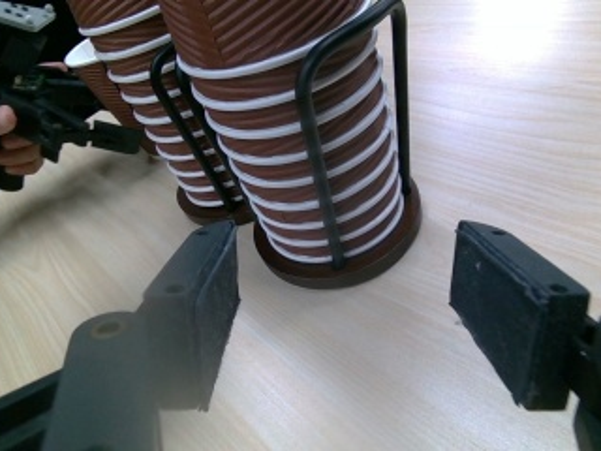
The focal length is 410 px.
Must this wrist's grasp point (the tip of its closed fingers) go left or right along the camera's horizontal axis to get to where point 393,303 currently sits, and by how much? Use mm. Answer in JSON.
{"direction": "right", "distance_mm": 38}

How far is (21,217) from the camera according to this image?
0.41m

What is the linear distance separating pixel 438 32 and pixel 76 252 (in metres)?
0.40

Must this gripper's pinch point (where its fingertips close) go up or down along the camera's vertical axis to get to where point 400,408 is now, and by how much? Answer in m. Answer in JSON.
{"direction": "down", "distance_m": 0.074}

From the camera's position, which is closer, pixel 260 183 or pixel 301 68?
pixel 301 68

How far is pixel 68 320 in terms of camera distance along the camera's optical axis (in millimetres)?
286

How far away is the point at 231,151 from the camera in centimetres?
19.3

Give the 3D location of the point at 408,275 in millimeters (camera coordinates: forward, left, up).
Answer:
(224, -60, -28)

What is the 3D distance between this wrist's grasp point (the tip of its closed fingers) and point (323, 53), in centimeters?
7.4

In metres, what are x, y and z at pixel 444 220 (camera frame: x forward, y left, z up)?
(0.242, -0.086, 0.003)

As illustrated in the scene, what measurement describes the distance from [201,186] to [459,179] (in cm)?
17.3

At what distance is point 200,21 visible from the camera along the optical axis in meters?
0.14

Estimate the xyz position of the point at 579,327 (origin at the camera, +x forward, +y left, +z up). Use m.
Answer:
(0.068, -0.048, -0.018)

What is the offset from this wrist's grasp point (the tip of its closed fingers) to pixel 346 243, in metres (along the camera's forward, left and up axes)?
(0.107, -0.014, -0.003)

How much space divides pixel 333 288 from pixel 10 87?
0.31 meters

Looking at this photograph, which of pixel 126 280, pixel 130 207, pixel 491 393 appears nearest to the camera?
pixel 491 393

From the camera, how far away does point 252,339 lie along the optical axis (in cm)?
22.8

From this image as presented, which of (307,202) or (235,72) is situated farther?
(307,202)

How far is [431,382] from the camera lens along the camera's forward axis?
0.18 meters

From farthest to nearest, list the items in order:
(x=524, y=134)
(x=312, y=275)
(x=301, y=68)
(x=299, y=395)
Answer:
(x=524, y=134)
(x=312, y=275)
(x=299, y=395)
(x=301, y=68)

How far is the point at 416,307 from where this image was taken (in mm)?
210

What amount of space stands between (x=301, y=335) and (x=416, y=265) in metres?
0.07

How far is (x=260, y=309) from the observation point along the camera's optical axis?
241 mm

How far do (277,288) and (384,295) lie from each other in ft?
0.21

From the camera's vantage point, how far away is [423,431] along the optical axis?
0.17m

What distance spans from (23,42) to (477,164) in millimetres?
363
